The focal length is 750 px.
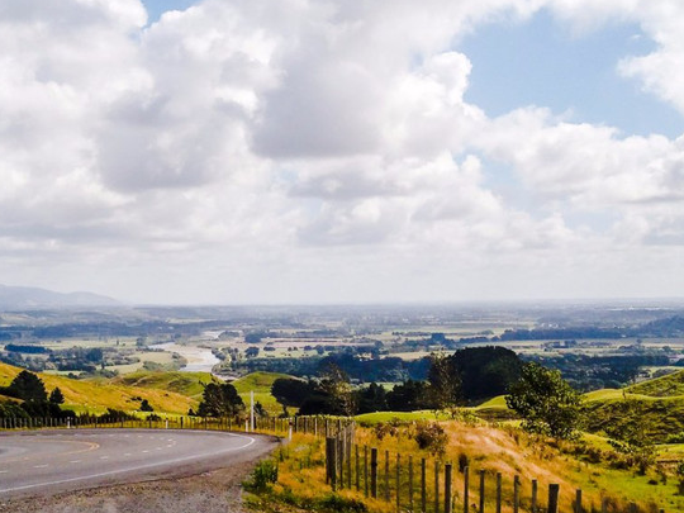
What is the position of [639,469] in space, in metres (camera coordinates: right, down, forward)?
(17.33, 12.67, 45.48)

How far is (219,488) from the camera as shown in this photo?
24935mm

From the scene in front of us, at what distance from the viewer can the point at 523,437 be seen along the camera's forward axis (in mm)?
50966

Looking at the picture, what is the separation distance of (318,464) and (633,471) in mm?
21693

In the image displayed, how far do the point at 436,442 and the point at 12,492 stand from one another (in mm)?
21434

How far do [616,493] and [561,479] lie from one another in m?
2.71

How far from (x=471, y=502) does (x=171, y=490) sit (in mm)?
9683

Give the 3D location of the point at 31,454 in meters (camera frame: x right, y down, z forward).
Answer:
(-17.27, 11.00, 39.67)

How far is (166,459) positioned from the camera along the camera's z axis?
123ft

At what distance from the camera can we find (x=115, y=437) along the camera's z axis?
5951 centimetres

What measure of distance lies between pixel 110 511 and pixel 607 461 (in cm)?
3856

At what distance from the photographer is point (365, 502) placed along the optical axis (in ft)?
69.4

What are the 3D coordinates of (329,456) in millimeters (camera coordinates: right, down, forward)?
(-492, 7136, 26302)

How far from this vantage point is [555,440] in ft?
206

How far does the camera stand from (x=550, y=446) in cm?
5098

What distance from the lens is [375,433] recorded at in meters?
43.9

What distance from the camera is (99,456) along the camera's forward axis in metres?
38.4

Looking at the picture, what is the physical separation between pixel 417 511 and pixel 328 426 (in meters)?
29.1
